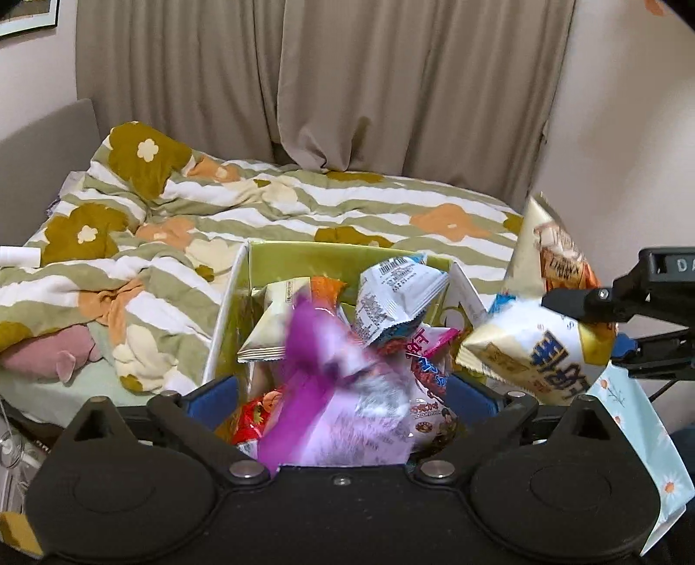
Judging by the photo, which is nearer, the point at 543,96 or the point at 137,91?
the point at 137,91

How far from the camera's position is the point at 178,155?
0.883m

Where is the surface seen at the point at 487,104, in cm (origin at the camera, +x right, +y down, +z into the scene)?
(62.5, -85.3, 110.9)

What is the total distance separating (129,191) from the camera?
0.833m

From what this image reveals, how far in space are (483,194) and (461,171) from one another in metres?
0.156

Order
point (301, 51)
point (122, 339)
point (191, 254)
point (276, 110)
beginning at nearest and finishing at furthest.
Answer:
point (122, 339), point (191, 254), point (301, 51), point (276, 110)

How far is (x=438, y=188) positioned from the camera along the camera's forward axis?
1.242 metres

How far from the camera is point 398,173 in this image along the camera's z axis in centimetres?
135.9

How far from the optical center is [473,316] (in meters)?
0.324

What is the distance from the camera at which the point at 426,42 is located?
0.945m

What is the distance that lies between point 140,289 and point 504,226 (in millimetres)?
1195

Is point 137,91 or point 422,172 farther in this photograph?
point 422,172

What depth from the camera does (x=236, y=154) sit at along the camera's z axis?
1251 mm

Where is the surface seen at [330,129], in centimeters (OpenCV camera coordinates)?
(-4.8, -67.8, 114.6)

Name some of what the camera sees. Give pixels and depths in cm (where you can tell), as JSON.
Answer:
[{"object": "green cardboard box", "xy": [330, 259], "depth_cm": 35.1}, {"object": "blurred purple foil snack bag", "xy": [330, 391]}]

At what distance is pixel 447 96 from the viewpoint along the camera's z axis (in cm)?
111.7

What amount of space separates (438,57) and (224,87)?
884 millimetres

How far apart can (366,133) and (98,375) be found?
119.1 centimetres
